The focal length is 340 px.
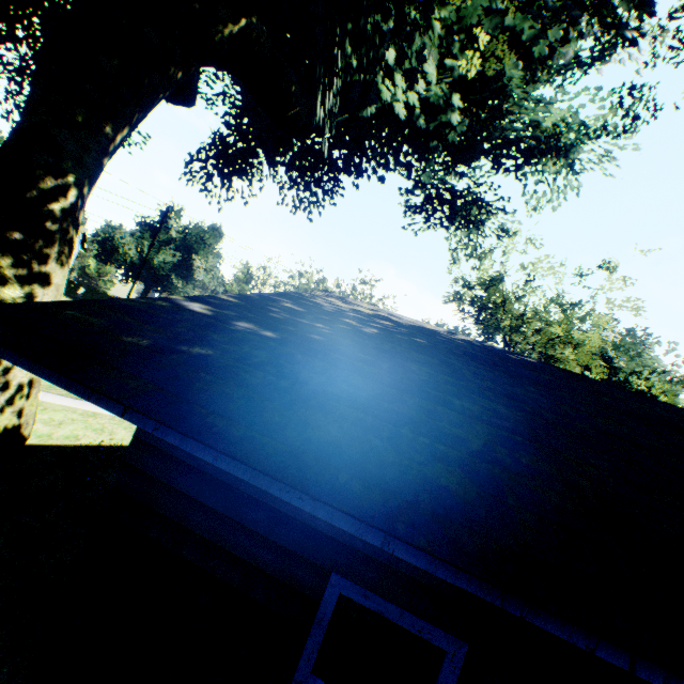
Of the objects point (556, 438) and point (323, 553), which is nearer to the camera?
point (323, 553)

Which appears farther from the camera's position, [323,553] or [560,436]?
[560,436]

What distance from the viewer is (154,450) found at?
304 cm

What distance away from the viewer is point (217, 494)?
287cm

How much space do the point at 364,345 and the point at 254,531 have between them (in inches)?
89.7

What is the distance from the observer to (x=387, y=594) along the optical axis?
2514 millimetres

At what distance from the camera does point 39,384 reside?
30.8ft

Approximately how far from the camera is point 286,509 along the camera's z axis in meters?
2.75

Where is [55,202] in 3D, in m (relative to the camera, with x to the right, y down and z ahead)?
(-7.11, -3.46, 8.48)

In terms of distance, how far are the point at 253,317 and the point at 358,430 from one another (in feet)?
7.59

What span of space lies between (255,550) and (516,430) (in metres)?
2.35

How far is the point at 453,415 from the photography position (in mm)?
2777

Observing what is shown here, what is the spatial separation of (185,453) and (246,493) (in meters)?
0.66

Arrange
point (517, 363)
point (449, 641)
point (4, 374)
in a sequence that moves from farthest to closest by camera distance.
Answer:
1. point (4, 374)
2. point (517, 363)
3. point (449, 641)

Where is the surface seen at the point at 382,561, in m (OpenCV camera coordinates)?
(0.30, 1.64, 2.56)

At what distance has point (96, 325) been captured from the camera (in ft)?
8.04

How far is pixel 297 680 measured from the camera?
8.26 ft

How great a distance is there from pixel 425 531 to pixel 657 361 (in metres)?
92.6

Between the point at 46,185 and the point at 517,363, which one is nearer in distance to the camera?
the point at 517,363

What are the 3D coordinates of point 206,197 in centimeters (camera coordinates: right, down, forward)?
(-959, -1027, 2427)

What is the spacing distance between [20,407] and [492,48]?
14959mm

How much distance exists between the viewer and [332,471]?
161 centimetres

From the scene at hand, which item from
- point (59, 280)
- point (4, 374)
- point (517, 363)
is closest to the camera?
point (517, 363)
